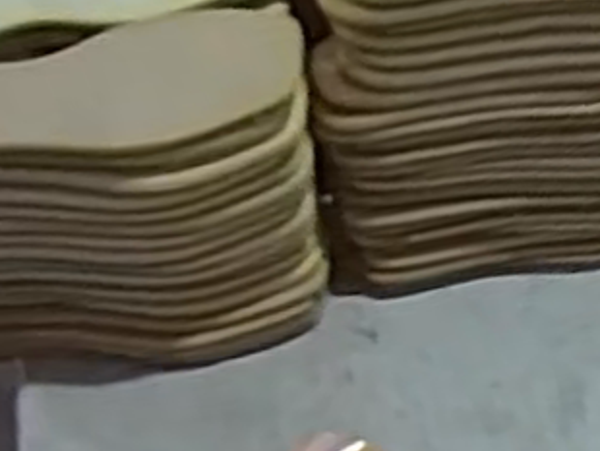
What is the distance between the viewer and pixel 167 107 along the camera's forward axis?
70.8cm

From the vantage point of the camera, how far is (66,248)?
0.725 meters

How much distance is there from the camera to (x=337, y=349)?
2.651ft

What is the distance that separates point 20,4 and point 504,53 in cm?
24.5

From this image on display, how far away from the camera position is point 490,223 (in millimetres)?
810

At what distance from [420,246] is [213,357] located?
0.134 meters

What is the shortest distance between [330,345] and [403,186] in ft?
0.336

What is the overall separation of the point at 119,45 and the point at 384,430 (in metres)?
0.255

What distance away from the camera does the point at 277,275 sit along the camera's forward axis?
30.46 inches

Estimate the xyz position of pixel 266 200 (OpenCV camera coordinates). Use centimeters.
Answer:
(-1.7, -1.3, 72.1)

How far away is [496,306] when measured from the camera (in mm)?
827

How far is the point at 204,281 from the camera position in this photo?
74.9cm

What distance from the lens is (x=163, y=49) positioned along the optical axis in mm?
713

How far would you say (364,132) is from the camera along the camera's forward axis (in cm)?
74.2

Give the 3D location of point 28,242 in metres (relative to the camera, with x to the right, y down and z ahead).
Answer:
(-0.135, 0.009, 0.722)

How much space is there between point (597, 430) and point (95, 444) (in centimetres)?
27.4

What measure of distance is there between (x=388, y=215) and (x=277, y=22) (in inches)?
5.55

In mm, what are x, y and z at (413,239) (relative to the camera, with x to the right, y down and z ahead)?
(65, 8, 813)
